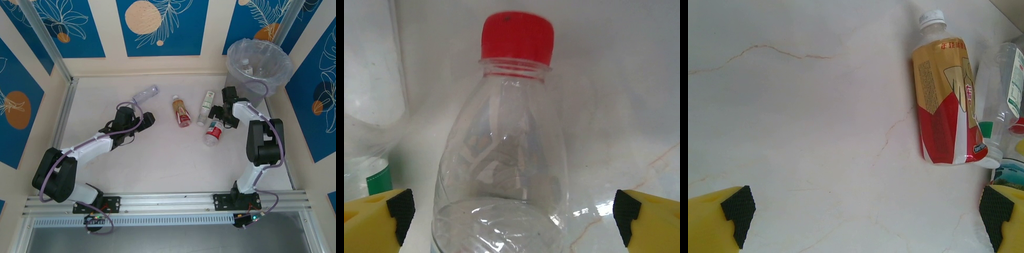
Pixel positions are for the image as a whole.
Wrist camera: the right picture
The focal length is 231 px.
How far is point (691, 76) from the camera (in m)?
0.156
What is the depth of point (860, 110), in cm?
23.8
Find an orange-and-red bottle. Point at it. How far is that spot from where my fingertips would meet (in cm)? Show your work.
Where the fingertips would meet: at (865, 197), depth ≈ 9.4 cm
Orange-and-red bottle: at (946, 106), depth ≈ 24.8 cm
Ahead = object depth − fingertip depth = 24.8 − 9.4 = 15.4 cm
Right of the fingertips ≈ 9.0 cm
Down from the fingertips ≈ -4.0 cm
Straight-line distance = √(ahead² + right² + down²) = √(15.4² + 9.0² + (-4.0)²) = 18.3 cm
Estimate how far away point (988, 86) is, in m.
0.364
